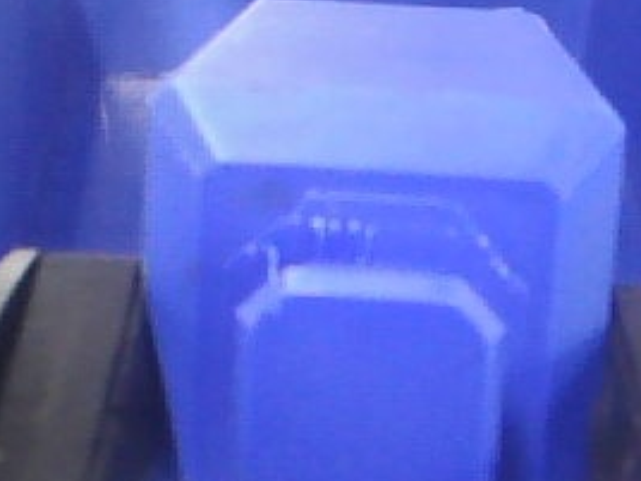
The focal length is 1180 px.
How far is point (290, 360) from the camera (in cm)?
9.9
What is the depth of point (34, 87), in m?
0.575
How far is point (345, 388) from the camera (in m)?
0.100
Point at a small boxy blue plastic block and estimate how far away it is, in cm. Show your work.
Location: (381, 223)
Opposite edges: (146, 252), (611, 275)
Size in pixels = sqrt((611 - 146)^2 + (275 - 252)^2) = 466 px
Physical size: about 4.1 cm
Distance = focal length * physical size / size in pixels = 1180 * 4.1 / 466 = 10.4 cm
